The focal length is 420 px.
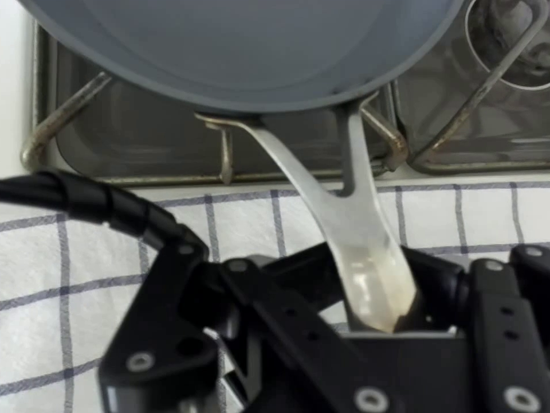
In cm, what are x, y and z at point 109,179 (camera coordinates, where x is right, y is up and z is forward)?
(-9.5, 1.5, 23.9)

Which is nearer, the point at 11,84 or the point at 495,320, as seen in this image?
the point at 495,320

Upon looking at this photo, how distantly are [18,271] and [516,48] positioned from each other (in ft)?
1.008

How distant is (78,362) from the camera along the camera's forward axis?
0.660ft

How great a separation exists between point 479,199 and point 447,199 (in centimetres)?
2.2

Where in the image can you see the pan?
(250,51)

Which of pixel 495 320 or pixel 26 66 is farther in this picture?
pixel 26 66

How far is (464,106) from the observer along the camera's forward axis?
24.5 centimetres

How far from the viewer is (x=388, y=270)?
0.405 feet

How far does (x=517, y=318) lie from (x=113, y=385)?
8.3 centimetres

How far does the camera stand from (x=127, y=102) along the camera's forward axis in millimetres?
259

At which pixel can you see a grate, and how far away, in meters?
(68, 112), 0.205 meters

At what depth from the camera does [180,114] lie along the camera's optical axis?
0.859 feet

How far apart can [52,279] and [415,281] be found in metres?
0.174

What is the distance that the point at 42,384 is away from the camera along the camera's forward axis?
19.6 cm

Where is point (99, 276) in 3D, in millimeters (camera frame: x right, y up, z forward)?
(-89, -35, 213)

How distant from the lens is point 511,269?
11.3 centimetres

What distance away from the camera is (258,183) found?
0.251m

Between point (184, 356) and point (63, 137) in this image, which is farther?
point (63, 137)
